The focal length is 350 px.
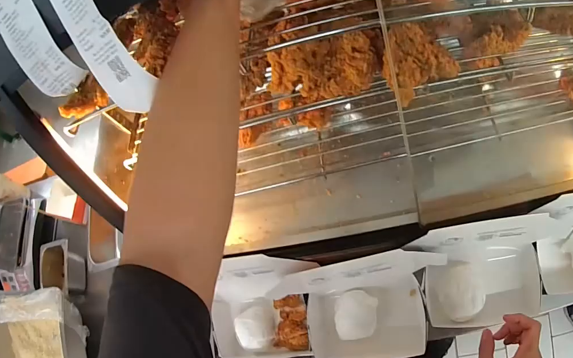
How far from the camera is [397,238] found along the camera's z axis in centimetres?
46.8

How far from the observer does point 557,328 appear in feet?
3.101

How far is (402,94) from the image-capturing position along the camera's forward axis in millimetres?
344

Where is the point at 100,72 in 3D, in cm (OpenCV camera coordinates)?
(-16.3, -8.5, 25.9)

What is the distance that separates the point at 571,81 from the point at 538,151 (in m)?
0.128

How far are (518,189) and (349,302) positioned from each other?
12.86 inches

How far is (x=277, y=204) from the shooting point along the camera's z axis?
58.1 centimetres

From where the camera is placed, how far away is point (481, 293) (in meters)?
0.497

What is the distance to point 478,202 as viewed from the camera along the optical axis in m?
0.447

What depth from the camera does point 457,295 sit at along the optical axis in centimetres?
49.4

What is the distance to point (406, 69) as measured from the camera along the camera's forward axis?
13.24 inches

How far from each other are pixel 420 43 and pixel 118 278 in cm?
35.4

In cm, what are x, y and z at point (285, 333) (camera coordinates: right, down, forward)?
(-1.3, 27.8, 59.6)

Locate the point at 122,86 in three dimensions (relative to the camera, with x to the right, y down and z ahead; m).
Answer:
(-0.140, -0.072, 0.263)

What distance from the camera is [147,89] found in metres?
0.262
